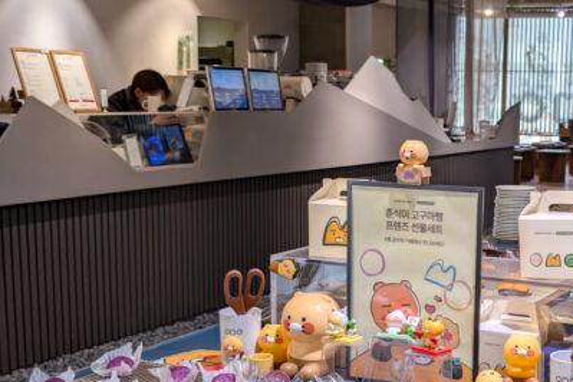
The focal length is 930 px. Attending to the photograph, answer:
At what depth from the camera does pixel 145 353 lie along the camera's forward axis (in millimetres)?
2594

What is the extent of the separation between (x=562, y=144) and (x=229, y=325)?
548 inches

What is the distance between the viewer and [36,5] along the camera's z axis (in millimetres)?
8523

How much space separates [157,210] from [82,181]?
2.26ft

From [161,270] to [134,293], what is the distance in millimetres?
279

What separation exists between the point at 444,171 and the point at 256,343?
6897mm

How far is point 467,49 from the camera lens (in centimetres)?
996

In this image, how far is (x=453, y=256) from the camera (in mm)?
2197

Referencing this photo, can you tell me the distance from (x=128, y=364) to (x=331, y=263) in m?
0.58

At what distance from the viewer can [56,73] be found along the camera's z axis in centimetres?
841

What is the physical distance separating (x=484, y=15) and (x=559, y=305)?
27.1 feet

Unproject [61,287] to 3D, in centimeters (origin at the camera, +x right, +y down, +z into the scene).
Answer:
(-120, 52, 513)

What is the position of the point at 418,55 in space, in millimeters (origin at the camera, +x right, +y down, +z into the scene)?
(1450, -1487, 10232)

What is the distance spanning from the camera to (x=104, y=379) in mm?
2237

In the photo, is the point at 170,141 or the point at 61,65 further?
the point at 61,65

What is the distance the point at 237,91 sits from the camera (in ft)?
21.3

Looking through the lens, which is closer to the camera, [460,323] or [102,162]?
[460,323]

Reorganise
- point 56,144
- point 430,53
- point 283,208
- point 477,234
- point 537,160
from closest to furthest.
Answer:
point 477,234 → point 56,144 → point 283,208 → point 430,53 → point 537,160

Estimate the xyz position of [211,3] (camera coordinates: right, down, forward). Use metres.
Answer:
(-0.83, -2.12, 10.89)

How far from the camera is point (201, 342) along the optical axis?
8.93 feet

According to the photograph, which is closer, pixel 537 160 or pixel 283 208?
pixel 283 208

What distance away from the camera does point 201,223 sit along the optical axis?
20.2 feet

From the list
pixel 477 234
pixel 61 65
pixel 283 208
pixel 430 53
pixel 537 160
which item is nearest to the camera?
pixel 477 234
